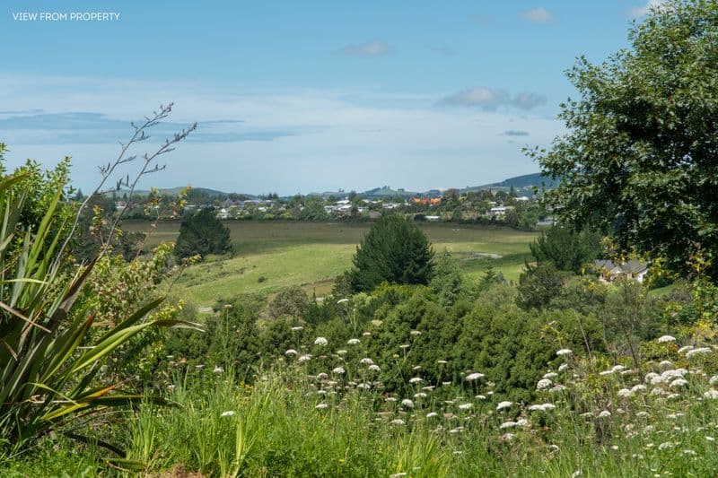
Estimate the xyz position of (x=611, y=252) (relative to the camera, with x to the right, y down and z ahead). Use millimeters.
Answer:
(4086, 218, 12922)

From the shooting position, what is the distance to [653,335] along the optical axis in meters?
38.1

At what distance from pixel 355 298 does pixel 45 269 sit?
187ft

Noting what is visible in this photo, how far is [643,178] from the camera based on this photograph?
72.9 feet

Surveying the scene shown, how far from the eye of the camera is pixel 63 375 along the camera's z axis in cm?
571

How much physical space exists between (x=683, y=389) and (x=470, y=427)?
2.18 m

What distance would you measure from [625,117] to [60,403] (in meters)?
21.1

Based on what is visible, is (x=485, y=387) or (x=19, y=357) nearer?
(x=19, y=357)

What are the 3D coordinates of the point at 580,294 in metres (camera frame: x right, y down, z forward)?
(14.94, 3.76, 53.94)

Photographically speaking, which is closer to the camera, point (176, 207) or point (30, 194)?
point (30, 194)

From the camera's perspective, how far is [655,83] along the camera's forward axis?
23094mm

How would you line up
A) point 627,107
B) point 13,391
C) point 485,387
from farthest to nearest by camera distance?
point 627,107
point 485,387
point 13,391

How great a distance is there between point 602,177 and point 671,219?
8.89 feet

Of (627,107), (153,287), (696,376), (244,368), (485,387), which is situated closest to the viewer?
(696,376)

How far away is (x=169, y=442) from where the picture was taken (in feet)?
18.4

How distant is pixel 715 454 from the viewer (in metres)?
4.96

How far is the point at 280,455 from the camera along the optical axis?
5.42 metres

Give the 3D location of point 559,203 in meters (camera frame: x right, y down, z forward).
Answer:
(6.24, -1.12, 24.86)

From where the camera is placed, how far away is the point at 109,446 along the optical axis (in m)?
5.65

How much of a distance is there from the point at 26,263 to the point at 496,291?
6018 cm

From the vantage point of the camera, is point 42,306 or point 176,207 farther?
point 176,207

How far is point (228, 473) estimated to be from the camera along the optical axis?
5375mm

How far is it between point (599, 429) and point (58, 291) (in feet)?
16.5
